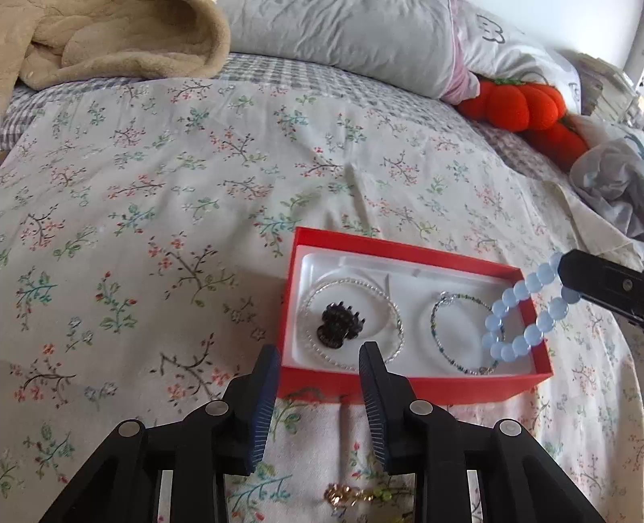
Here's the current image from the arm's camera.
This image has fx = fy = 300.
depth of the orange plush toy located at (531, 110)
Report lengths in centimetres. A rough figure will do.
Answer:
about 55 cm
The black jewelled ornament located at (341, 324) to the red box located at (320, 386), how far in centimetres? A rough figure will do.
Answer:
about 3 cm
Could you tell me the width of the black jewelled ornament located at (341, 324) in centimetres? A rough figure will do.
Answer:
about 2 cm
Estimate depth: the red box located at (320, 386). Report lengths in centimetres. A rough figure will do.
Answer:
about 14 cm
